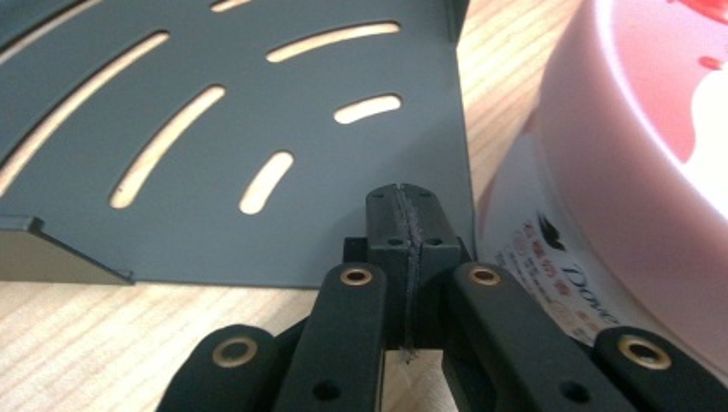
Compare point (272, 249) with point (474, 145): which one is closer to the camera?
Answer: That's point (272, 249).
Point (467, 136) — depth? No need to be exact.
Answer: Point (467, 136) sits about 133 millimeters away.
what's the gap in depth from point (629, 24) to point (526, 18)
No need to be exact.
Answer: Around 106 millimeters deeper.
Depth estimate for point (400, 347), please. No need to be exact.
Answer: Approximately 83 millimeters.
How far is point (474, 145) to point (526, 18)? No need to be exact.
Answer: ~76 millimeters
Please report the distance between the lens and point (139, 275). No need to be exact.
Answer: Roughly 106 millimeters from the viewpoint.
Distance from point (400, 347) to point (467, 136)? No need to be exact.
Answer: They're about 80 millimeters apart.
